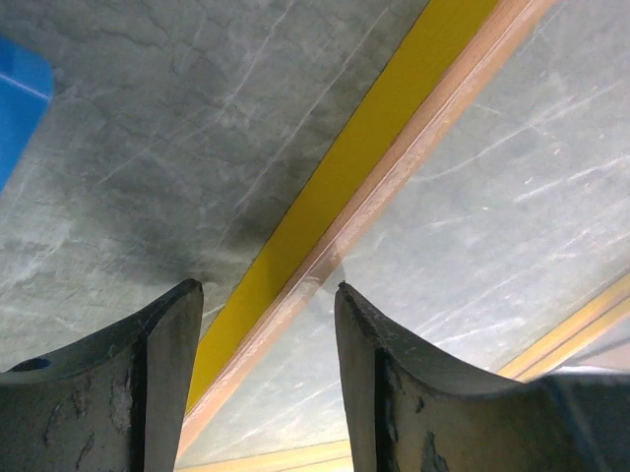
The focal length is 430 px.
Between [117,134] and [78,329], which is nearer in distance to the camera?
[117,134]

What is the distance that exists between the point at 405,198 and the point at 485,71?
59 mm

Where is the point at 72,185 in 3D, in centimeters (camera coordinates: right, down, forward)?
(-6.4, -1.3, 10.7)

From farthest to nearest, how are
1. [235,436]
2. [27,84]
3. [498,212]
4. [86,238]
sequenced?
[235,436], [498,212], [86,238], [27,84]

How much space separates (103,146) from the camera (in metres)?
0.103

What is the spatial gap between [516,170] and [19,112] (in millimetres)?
175

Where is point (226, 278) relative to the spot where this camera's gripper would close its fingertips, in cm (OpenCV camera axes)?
(-1.6, -0.2, 0.9)

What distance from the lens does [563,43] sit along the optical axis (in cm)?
14.2

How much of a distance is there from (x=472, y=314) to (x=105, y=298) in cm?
22.2

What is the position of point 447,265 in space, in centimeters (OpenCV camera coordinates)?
(6.6, 1.5, 21.8)

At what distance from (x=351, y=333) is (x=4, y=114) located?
0.089m

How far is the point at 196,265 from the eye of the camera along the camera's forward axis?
14.6 centimetres

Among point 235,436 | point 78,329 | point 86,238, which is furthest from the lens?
point 235,436

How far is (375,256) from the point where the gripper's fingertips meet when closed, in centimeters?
5.8

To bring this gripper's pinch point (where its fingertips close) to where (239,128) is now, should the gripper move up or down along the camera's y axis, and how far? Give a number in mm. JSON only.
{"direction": "up", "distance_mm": 48}

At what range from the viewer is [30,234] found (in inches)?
4.38

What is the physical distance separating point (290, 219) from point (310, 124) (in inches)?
1.34

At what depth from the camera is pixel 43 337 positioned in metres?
0.141

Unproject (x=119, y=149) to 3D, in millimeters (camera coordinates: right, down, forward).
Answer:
(-50, -22, 105)

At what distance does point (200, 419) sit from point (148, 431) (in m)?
0.103

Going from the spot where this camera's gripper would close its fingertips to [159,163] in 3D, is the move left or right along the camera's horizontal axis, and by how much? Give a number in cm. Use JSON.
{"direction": "left", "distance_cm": 2.5}

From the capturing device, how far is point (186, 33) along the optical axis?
9.3cm

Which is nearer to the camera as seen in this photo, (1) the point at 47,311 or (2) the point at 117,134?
(2) the point at 117,134

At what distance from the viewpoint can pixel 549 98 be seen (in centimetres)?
15.9

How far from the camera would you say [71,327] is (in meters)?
0.143

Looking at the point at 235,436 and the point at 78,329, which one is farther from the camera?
the point at 235,436

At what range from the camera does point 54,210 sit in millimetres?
109
